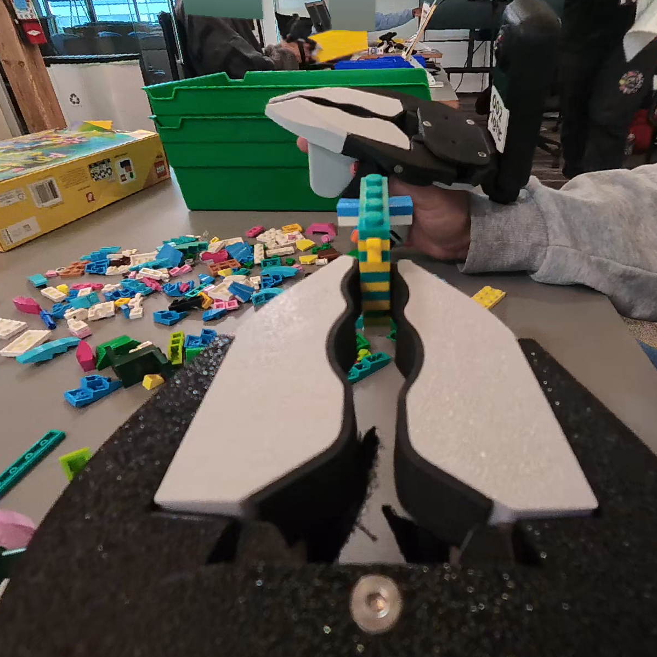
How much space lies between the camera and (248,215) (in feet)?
1.607

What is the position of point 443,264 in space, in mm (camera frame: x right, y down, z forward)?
(98, -55, 358)

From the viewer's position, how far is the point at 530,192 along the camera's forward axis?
0.311 metres

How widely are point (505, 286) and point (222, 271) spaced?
0.225 meters

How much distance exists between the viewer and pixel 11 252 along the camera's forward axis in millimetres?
446

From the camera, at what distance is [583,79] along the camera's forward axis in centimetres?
162.0

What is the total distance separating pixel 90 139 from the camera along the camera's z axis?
57.4cm

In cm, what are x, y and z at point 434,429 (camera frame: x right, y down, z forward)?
(1.8, 1.7, 7.4)

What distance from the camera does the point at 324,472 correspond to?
0.071m

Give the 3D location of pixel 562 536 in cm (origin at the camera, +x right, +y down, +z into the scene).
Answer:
(3.2, 2.8, 5.9)

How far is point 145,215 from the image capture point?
0.509 metres

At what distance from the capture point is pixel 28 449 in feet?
0.748

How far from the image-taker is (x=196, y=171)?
481 millimetres

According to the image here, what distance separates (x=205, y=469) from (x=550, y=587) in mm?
50
